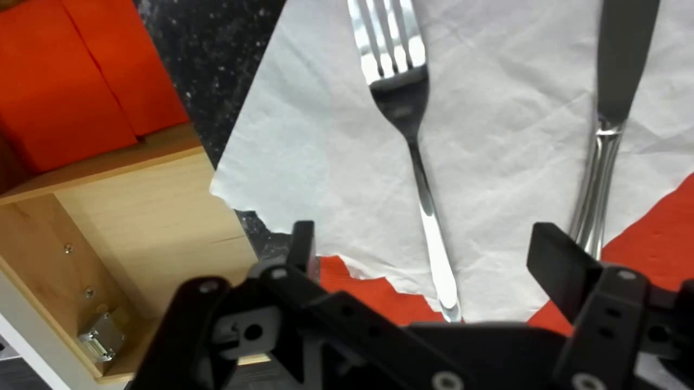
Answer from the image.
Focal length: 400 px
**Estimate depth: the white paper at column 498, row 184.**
Roughly 20 cm

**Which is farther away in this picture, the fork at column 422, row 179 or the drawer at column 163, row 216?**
The drawer

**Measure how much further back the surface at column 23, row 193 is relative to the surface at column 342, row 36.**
Roughly 17 cm

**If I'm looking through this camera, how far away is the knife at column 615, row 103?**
Roughly 17 cm

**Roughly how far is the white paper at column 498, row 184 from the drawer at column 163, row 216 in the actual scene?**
Roughly 34 cm

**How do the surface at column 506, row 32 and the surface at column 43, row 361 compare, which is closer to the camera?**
The surface at column 506, row 32

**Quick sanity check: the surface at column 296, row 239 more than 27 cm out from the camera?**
No

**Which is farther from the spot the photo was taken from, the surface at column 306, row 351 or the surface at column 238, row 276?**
The surface at column 238, row 276

